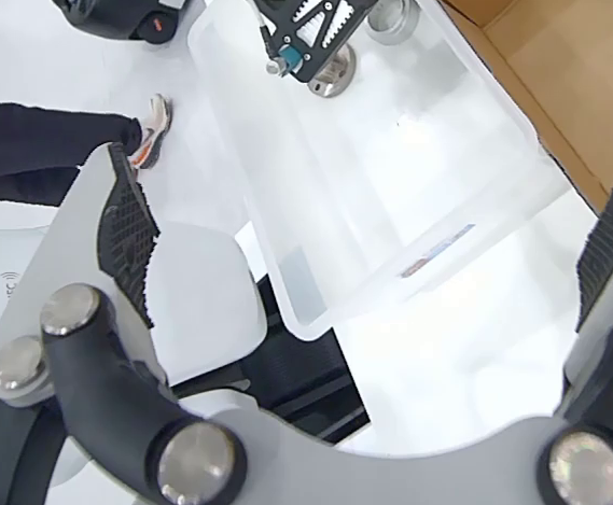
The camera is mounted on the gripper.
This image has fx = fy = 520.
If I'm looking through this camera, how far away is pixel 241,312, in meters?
0.568 meters
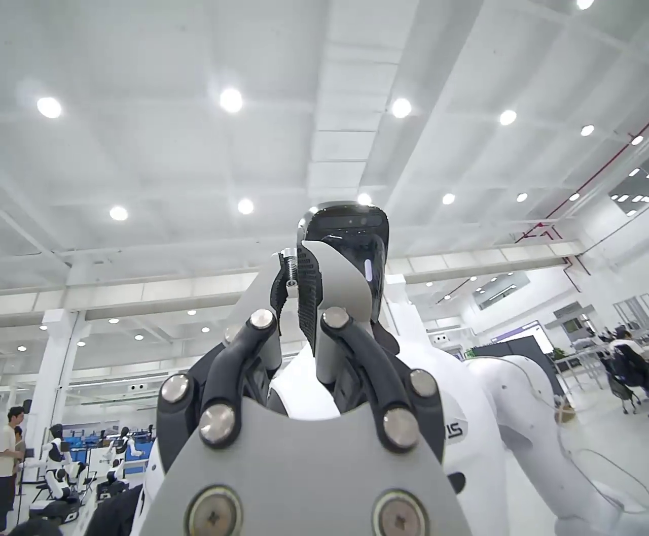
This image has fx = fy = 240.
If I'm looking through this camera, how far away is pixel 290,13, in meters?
2.218 meters
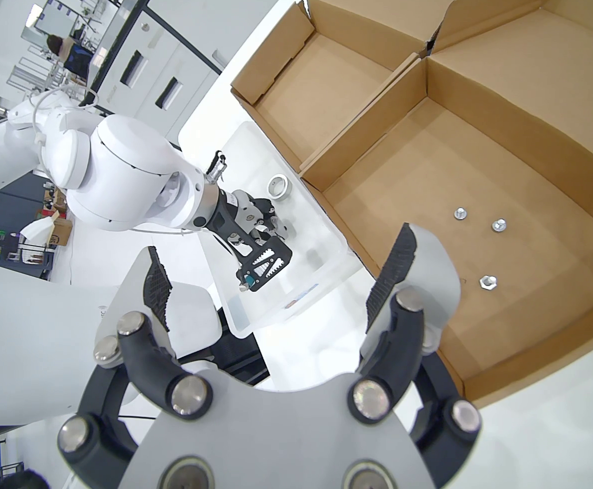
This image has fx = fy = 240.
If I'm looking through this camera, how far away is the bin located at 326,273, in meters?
0.299 meters
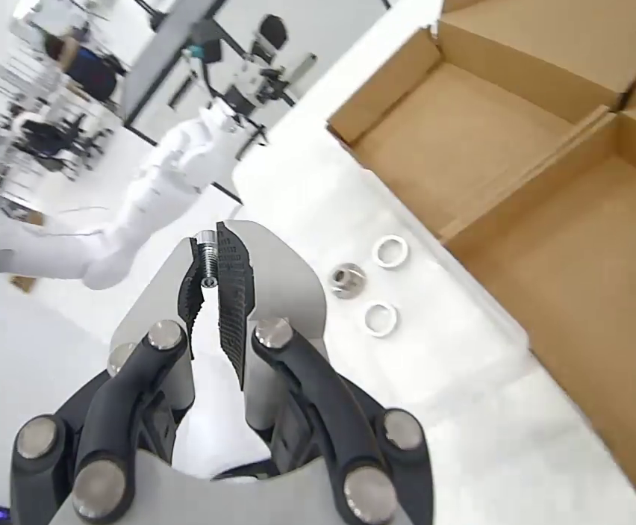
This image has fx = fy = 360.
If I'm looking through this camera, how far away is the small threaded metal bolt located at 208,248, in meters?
0.122 meters
